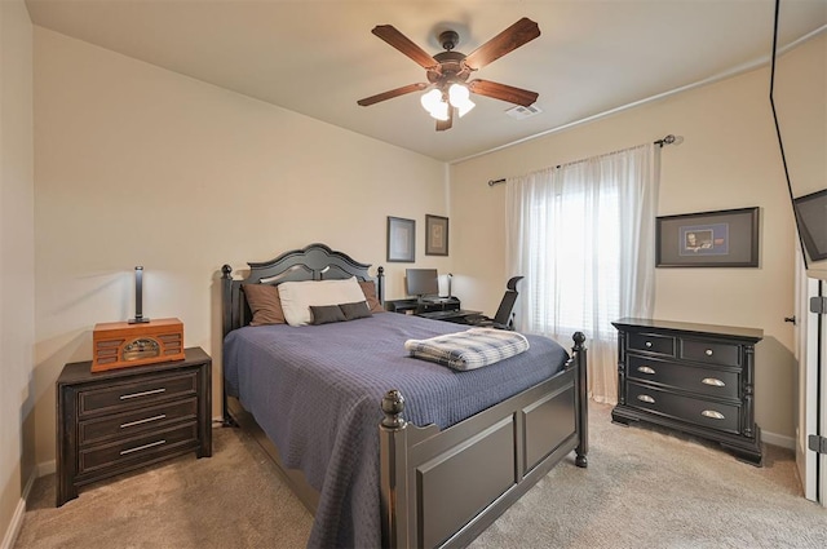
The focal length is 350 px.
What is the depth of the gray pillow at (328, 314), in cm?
300.6
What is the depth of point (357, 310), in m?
3.207
